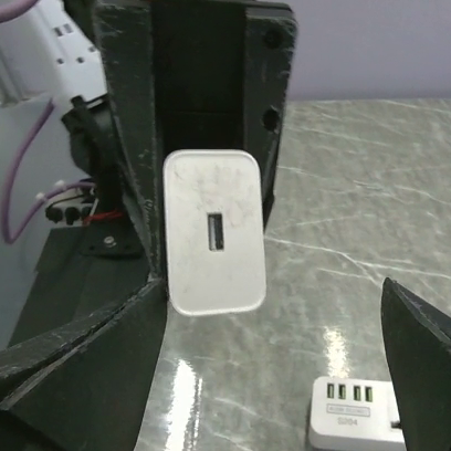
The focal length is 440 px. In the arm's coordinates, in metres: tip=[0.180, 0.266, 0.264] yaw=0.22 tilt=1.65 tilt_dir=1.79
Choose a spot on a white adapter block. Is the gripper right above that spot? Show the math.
White adapter block: at (210, 186)
Spot straight below the gripper: (271, 290)
Error right in the image ~ -0.020 m
Error up in the image ~ 0.021 m
Image right, in the arm's axes = (cos(yaw), sin(yaw)) = (cos(0.22), sin(0.22)) = (0.976, 0.218)
Image up, in the arm's axes = (-sin(yaw), cos(yaw)) = (-0.218, 0.976)
Move = error right * image right + error up * image up = -0.020 * (0.976, 0.218) + 0.021 * (-0.218, 0.976) = (-0.024, 0.016) m
New position = tip + move = (0.180, 0.266) + (-0.024, 0.016) = (0.156, 0.282) m
Distance to move = sqrt((-0.024)**2 + 0.016**2) = 0.029 m
Lined up (within 0.02 m)? 0.029 >= 0.02, so no
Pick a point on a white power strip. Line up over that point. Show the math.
White power strip: at (353, 410)
Spot straight below the gripper: (271, 290)
Error right in the image ~ 0.060 m
Error up in the image ~ 0.052 m (measured in the arm's xy plane; from this camera angle, the point appears below the landing spot)
Image right, in the arm's axes = (cos(yaw), sin(yaw)) = (cos(0.22), sin(0.22)) = (0.976, 0.218)
Image up, in the arm's axes = (-sin(yaw), cos(yaw)) = (-0.218, 0.976)
Move = error right * image right + error up * image up = 0.060 * (0.976, 0.218) + 0.052 * (-0.218, 0.976) = (0.047, 0.064) m
New position = tip + move = (0.180, 0.266) + (0.047, 0.064) = (0.227, 0.330) m
Distance to move = sqrt(0.047**2 + 0.064**2) = 0.079 m
Lined up already (within 0.02 m)? 0.079 >= 0.02, so no
